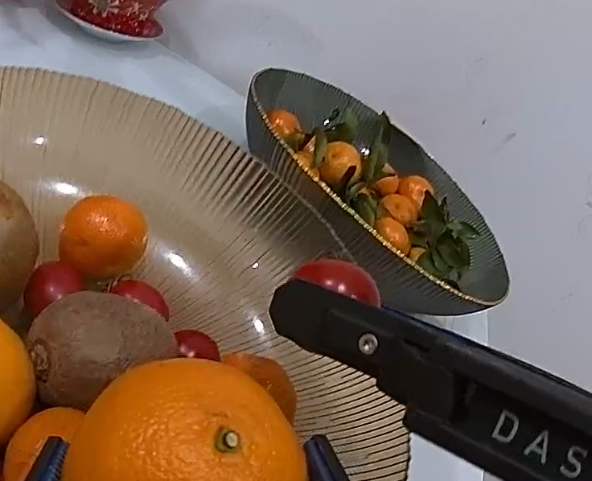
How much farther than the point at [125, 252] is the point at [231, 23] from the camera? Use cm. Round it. The point at [231, 23] is 30cm farther back.
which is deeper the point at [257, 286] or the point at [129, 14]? The point at [129, 14] lies farther out.
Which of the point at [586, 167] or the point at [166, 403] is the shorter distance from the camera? That's the point at [166, 403].
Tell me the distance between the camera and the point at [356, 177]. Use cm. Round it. The camera is 38cm from the point at [356, 177].
